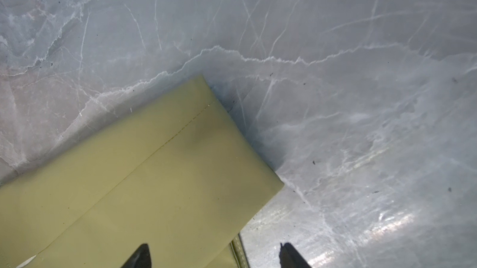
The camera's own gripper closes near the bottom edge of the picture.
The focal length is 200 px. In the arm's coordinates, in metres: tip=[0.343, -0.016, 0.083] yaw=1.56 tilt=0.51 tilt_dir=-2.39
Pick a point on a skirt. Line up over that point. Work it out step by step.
Skirt: at (136, 183)
Spot straight below the gripper: (248, 200)
Offset right in the image ≈ -0.105 m
Offset up in the image ≈ 0.003 m
Image right, in the arm's axes = (cos(yaw), sin(yaw)) = (cos(1.56), sin(1.56)) = (0.011, 1.000)
Image up, in the arm's axes = (-sin(yaw), cos(yaw)) = (-1.000, 0.011)
Move = offset right × image right + offset up × image up = -0.105 × (0.011, 1.000) + 0.003 × (-1.000, 0.011) = (-0.004, -0.105) m
Goal = tip + move = (0.343, -0.016) + (-0.004, -0.105) = (0.339, -0.121) m
Length of the move = √((-0.004)² + (-0.105)²) = 0.105 m
Lined up already (within 0.02 m)? 0.105 ≥ 0.02, so no
